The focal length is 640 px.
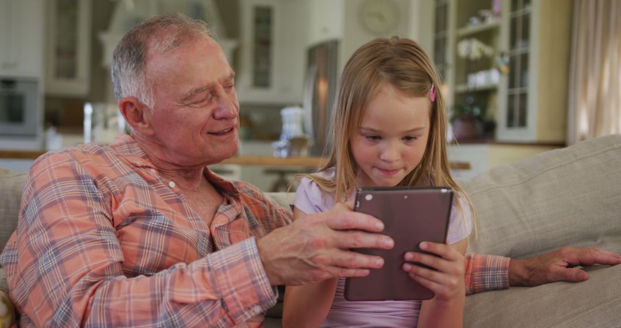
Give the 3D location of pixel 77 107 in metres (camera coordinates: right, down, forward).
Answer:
(-2.83, -0.69, 7.75)

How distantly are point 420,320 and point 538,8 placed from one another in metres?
4.42

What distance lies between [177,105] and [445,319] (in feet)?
2.28

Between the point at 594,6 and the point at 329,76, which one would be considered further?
the point at 329,76

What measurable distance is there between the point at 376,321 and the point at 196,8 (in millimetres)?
7122

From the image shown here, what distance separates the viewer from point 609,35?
468 centimetres

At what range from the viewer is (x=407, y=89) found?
4.22 feet

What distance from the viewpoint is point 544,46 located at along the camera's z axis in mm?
5133

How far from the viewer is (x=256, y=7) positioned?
8.32 meters

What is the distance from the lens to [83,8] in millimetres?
7645

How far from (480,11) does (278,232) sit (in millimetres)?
5780

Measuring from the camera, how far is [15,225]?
153 centimetres

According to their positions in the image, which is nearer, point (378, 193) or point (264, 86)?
point (378, 193)

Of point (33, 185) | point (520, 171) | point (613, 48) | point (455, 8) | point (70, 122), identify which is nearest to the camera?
point (33, 185)

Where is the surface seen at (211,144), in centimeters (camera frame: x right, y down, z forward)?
(-21, -4, 138)

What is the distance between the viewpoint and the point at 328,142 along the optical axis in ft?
5.22

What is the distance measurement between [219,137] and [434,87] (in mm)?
474

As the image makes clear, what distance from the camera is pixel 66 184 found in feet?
3.91

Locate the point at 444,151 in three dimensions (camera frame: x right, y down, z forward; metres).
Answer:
(0.30, -0.03, 1.43)

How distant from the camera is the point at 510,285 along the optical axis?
151 cm

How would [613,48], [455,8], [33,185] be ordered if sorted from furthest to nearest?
[455,8], [613,48], [33,185]

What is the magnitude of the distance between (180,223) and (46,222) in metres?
0.26

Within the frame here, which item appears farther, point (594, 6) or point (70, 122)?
point (70, 122)
